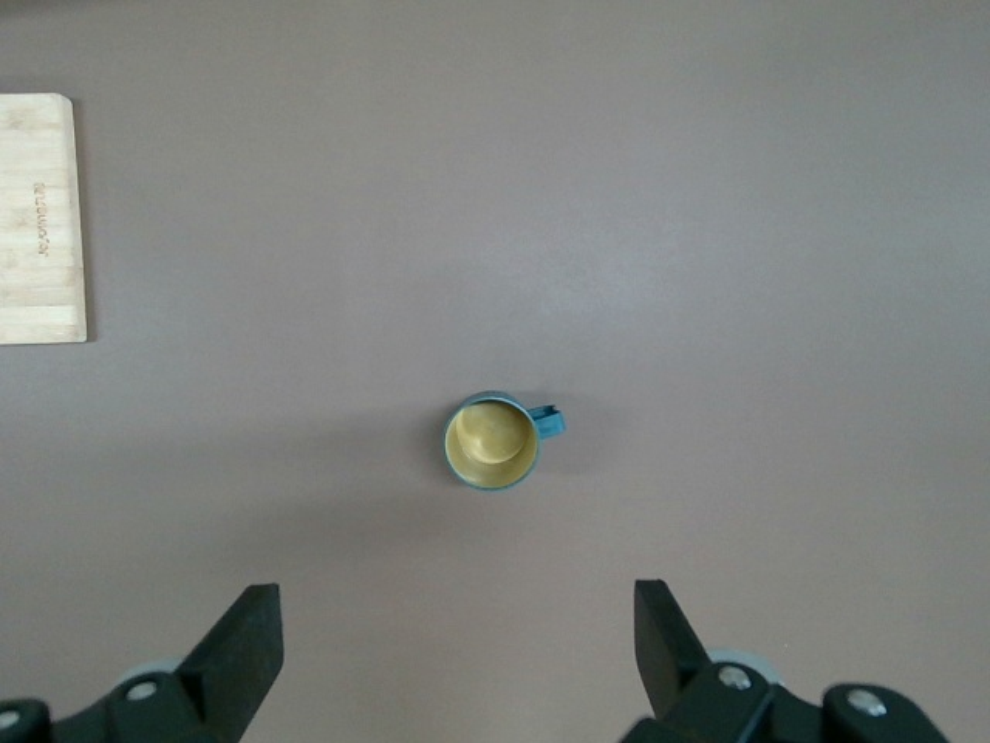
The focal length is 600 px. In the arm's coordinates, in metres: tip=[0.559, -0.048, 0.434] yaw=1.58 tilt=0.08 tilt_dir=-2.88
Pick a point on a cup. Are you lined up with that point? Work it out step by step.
Cup: at (492, 434)
Going straight down, the gripper lands at: (492, 418)
Offset right in the picture ≈ 0.000 m
Offset up in the picture ≈ -0.016 m
Picture right, in the arm's axes = (cos(yaw), sin(yaw)) = (cos(1.58), sin(1.58)) = (-0.009, 1.000)
Picture up, in the arm's axes = (-sin(yaw), cos(yaw)) = (-1.000, -0.009)
Move = offset right * picture right + offset up * picture up = 0.000 * (-0.009, 1.000) + (-0.016) * (-1.000, -0.009) = (0.016, 0.000) m
Target = tip + move = (0.559, -0.048) + (0.016, 0.000) = (0.575, -0.048) m
Distance to move = sqrt(0.016^2 + 0.000^2) = 0.016 m
Lined up (within 0.02 m)? 0.016 < 0.02, so yes
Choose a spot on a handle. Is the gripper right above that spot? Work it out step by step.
Handle: at (548, 418)
Going straight down, the gripper lands at: (492, 418)
Offset right in the picture ≈ 0.053 m
Offset up in the picture ≈ 0.000 m
Picture right, in the arm's axes = (cos(yaw), sin(yaw)) = (cos(1.58), sin(1.58)) = (-0.009, 1.000)
Picture up, in the arm's axes = (-sin(yaw), cos(yaw)) = (-1.000, -0.009)
Move = offset right * picture right + offset up * picture up = 0.053 * (-0.009, 1.000) + 0.000 * (-1.000, -0.009) = (0.000, 0.053) m
Target = tip + move = (0.559, -0.048) + (0.000, 0.053) = (0.559, 0.005) m
Distance to move = sqrt(0.000^2 + 0.053^2) = 0.053 m
Lined up (within 0.02 m)? 0.053 >= 0.02, so no
